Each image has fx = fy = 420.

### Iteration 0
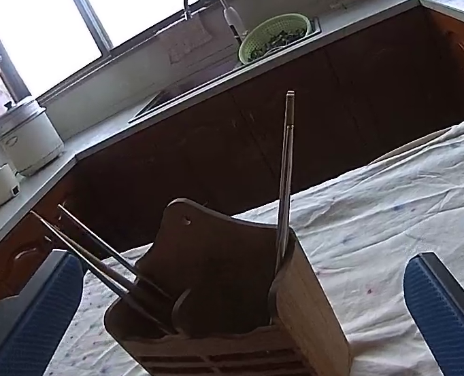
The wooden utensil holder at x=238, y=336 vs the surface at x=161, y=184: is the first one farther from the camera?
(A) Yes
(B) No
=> (B)
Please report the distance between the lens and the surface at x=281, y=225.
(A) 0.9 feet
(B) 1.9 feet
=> (A)
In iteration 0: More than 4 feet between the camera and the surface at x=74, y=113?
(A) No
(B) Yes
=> (B)

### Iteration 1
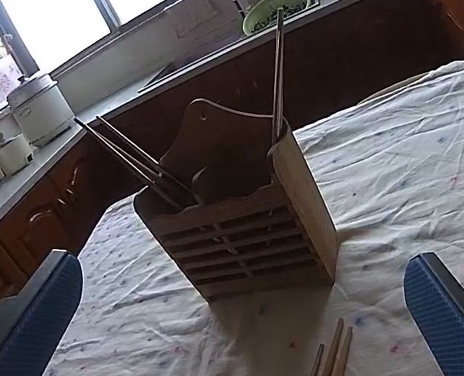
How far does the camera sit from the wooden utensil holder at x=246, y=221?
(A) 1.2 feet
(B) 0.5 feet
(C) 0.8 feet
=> (A)
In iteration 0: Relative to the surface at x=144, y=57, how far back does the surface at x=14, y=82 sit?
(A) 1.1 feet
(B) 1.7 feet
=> (A)

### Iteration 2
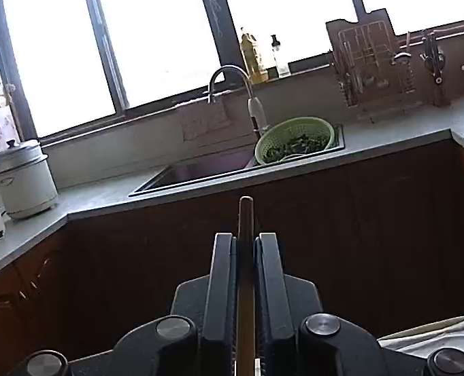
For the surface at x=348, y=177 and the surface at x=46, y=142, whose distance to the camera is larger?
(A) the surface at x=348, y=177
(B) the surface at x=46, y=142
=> (B)
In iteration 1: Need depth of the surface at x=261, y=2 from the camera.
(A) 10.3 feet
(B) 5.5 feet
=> (B)
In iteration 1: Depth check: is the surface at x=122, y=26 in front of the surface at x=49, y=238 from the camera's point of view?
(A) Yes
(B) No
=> (B)
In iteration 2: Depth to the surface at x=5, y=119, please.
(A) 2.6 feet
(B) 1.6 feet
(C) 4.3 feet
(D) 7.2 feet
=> (D)
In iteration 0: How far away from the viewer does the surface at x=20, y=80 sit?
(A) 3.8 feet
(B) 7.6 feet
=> (B)
